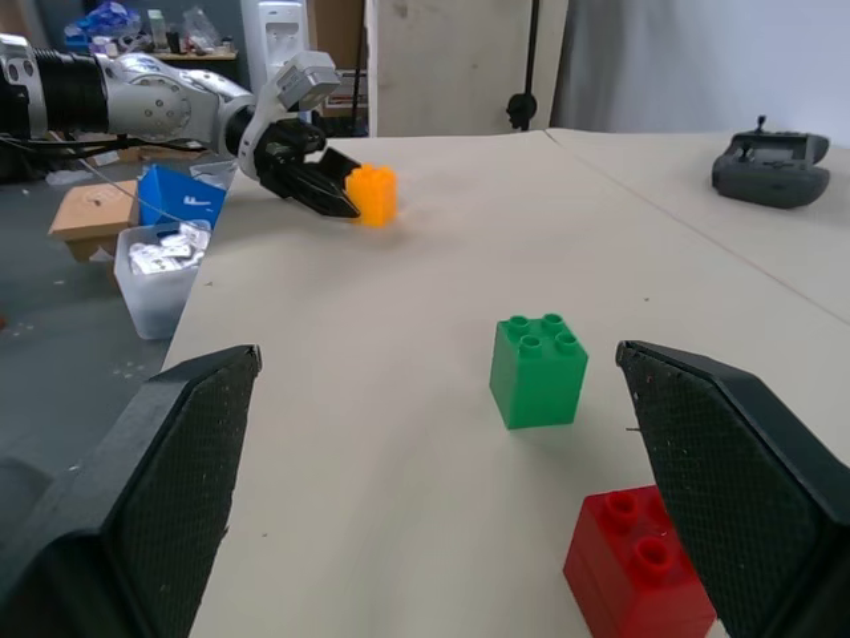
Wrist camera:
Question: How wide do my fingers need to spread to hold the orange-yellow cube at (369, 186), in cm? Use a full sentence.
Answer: Edge to edge, the orange-yellow cube at (369, 186) spans 3.9 cm.

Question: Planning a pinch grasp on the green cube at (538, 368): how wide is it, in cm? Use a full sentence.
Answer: Side to side, the width of the green cube at (538, 368) is about 4.4 cm.

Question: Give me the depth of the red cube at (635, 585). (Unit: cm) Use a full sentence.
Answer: In camera coordinates, the red cube at (635, 585) has a depth of 13.2 cm.

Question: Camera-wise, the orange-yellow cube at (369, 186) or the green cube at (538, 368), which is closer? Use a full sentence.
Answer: Of the orange-yellow cube at (369, 186) and the green cube at (538, 368), the camera is closer to the green cube.

